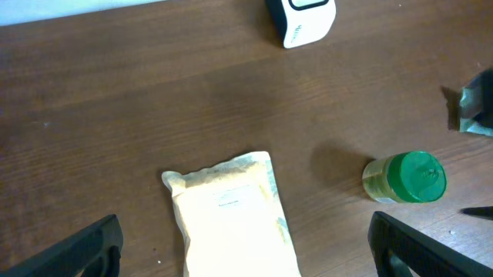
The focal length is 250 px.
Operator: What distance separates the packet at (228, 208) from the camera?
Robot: 0.325 m
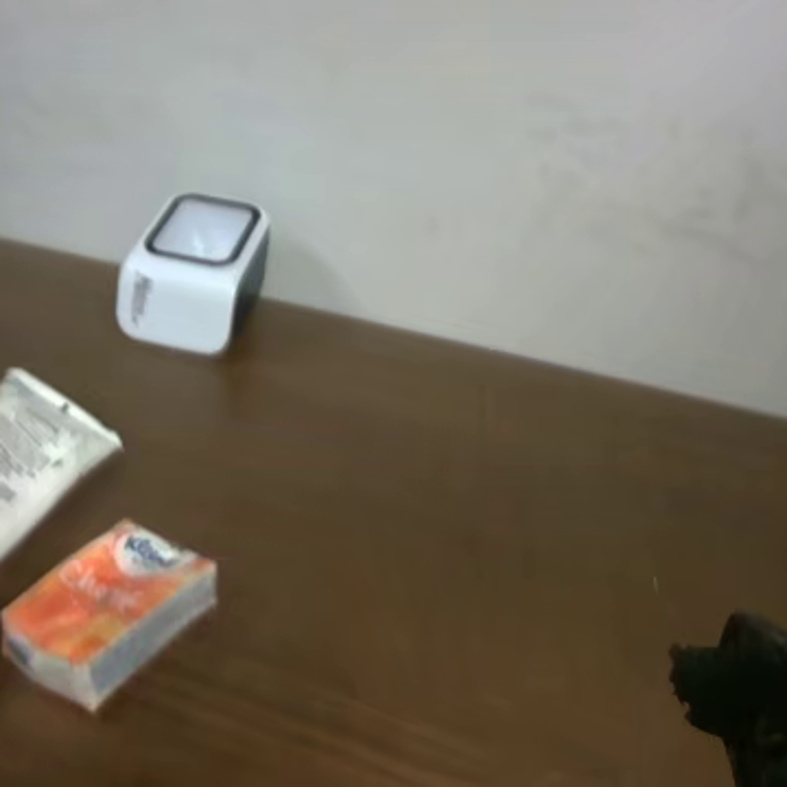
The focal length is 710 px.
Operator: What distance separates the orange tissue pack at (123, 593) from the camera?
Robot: 0.289 m
